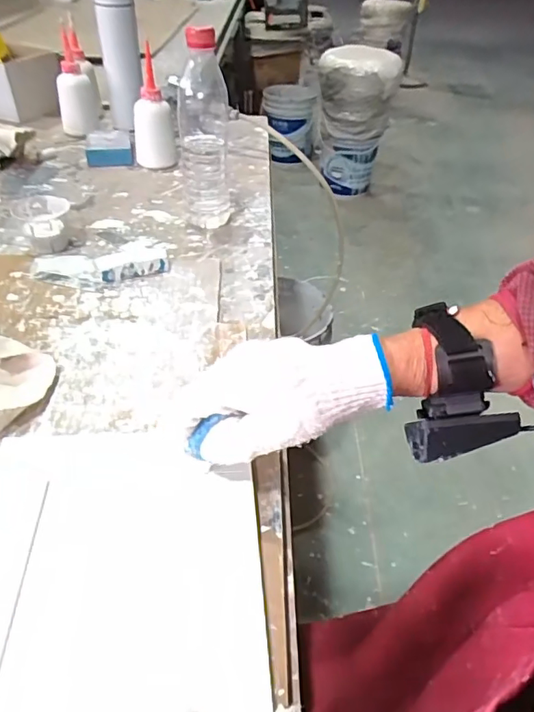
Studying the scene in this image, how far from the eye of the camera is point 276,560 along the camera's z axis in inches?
13.33

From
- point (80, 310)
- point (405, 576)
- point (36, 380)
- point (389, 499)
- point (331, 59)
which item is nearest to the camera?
point (36, 380)

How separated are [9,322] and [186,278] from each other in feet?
0.594

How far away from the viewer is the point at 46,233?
59.0 cm

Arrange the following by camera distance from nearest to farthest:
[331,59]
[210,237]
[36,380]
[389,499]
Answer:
1. [36,380]
2. [210,237]
3. [389,499]
4. [331,59]

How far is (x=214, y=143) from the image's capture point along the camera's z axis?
23.54 inches

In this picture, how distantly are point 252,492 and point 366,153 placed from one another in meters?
2.419

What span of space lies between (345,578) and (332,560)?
5.3 centimetres

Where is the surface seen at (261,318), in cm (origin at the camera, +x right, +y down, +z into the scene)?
(-0.5, -3.8, 53.0)

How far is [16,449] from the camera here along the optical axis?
382 mm

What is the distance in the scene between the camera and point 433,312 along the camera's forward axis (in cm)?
33.5

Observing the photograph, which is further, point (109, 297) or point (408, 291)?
point (408, 291)

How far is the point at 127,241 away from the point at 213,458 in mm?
394

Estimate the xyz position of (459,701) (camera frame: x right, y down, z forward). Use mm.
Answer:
(96, 172, 260)

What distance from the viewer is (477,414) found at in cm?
33.7

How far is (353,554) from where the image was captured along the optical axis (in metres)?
1.173

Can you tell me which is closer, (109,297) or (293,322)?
(109,297)

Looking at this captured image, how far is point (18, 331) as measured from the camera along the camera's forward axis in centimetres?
49.3

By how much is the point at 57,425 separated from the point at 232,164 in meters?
0.590

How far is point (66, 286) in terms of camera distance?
0.550m

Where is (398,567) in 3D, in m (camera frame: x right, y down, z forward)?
(0.289, 0.465, 1.146)

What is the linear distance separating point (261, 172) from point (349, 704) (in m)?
0.701

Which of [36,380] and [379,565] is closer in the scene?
[36,380]
